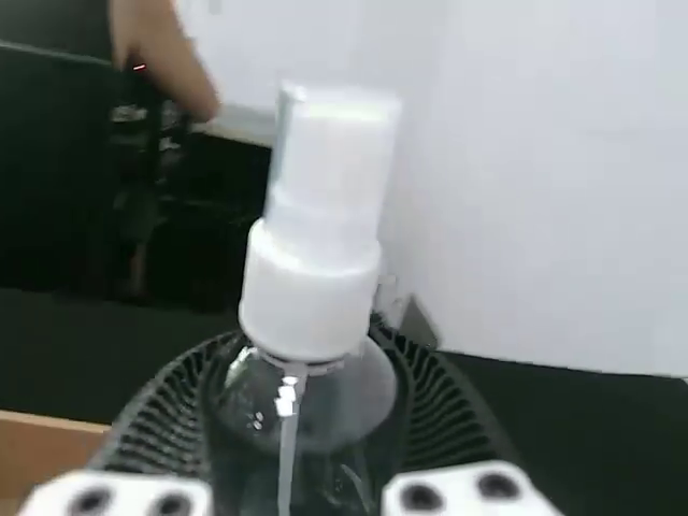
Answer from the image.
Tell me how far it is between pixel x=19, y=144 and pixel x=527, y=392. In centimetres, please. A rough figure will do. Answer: ~68 cm.
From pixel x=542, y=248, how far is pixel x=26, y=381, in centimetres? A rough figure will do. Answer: ~72 cm.
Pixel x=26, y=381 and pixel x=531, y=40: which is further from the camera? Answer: Pixel x=531, y=40.
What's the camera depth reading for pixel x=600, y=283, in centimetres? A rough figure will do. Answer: ~68 cm.
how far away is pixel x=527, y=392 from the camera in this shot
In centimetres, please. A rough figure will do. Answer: ~44 cm.
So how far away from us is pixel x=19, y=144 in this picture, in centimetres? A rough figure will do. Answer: ~65 cm.
